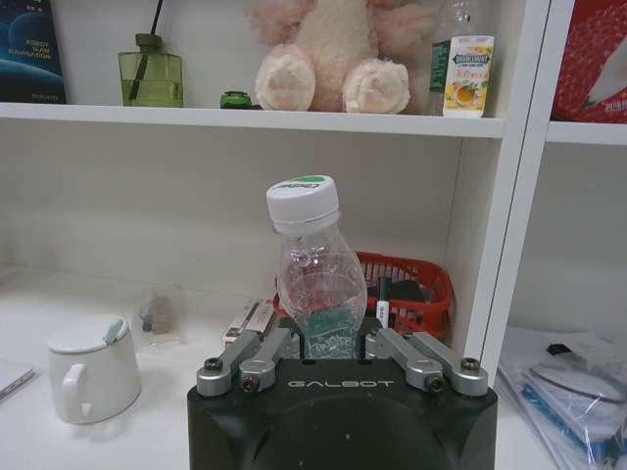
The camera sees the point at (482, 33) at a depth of 16.6 inches.
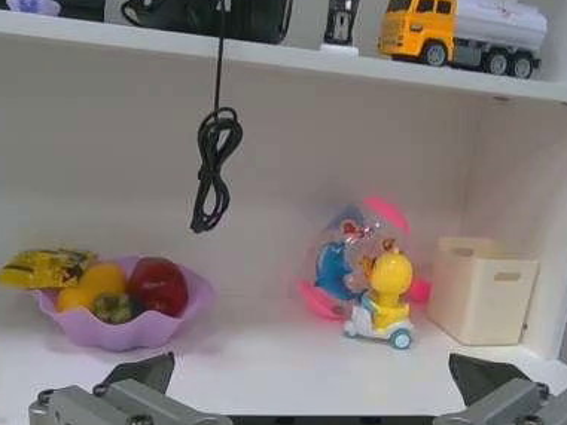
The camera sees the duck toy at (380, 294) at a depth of 28.8 inches.
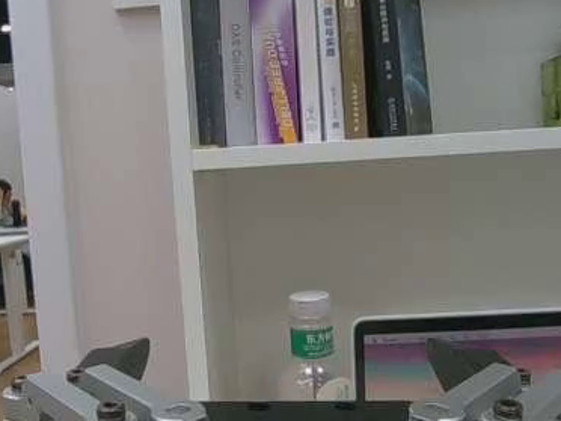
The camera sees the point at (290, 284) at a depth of 29.9 inches.
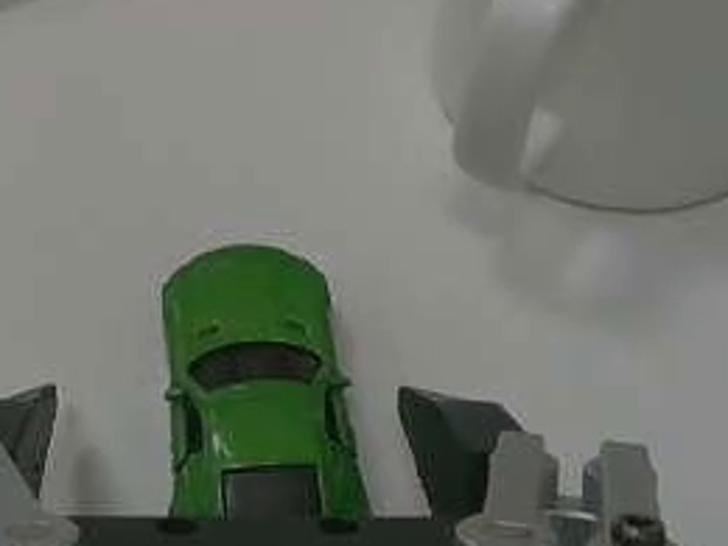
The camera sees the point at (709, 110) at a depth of 10.1 inches.
